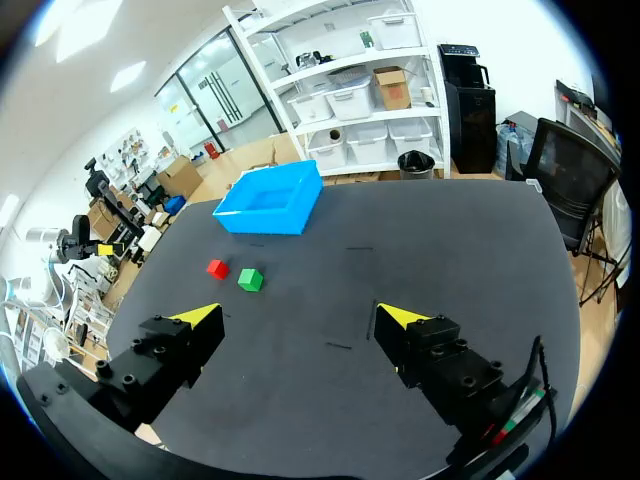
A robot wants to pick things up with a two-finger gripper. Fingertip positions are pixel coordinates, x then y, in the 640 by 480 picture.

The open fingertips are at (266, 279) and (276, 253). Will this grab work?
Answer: No

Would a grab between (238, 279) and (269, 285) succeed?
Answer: Yes

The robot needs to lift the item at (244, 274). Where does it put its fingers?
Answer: [[234, 293], [271, 268]]

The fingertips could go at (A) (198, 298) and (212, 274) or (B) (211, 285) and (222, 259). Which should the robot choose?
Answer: B

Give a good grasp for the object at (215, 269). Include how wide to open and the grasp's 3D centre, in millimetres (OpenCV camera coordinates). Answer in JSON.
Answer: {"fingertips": [[211, 281], [228, 261]], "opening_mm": 57, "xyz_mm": [-188, 81, 423]}

